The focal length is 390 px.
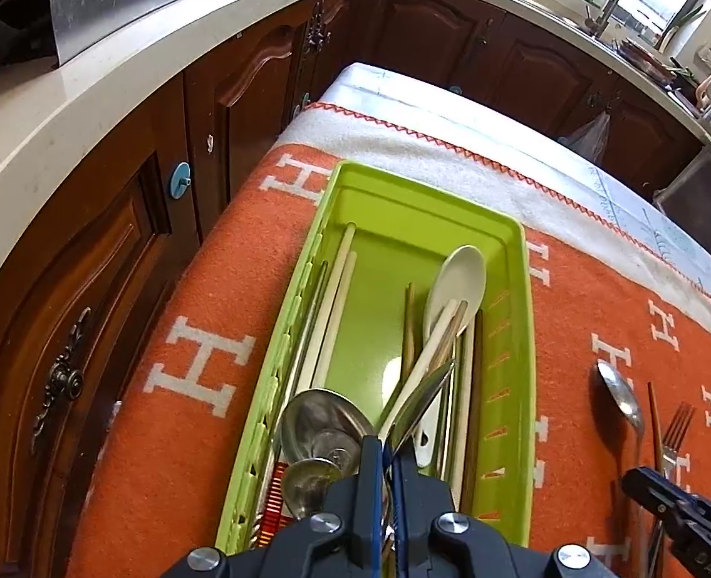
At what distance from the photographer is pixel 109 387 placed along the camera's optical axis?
0.284 m

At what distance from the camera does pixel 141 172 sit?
0.892 feet

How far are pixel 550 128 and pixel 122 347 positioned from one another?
3.874 feet

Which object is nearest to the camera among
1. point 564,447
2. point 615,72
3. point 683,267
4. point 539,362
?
point 564,447

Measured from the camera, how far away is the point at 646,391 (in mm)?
235

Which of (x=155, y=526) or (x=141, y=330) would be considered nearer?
(x=155, y=526)

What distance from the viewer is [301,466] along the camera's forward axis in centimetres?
13.9

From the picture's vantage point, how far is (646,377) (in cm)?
24.2

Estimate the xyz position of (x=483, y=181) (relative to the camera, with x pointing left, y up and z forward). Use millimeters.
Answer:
(-111, 98, 319)

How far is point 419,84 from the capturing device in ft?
1.380

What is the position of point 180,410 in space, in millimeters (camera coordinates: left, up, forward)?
(84, -54, 163)

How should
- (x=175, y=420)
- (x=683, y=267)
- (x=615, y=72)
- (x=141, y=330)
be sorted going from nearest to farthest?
1. (x=175, y=420)
2. (x=141, y=330)
3. (x=683, y=267)
4. (x=615, y=72)

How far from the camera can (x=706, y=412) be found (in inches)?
9.54

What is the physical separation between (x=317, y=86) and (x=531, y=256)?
66.2 centimetres

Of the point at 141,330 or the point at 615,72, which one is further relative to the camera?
the point at 615,72

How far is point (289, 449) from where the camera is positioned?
14.7 cm

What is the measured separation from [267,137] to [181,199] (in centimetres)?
26.6

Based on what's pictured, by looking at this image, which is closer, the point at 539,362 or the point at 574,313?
the point at 539,362

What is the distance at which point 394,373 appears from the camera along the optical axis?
0.646 feet

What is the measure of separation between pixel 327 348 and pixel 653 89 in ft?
3.971

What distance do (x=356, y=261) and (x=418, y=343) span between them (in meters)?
0.062

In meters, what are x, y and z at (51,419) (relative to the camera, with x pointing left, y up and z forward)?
(0.216, -0.079, 0.196)

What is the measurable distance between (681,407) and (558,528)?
189 millimetres
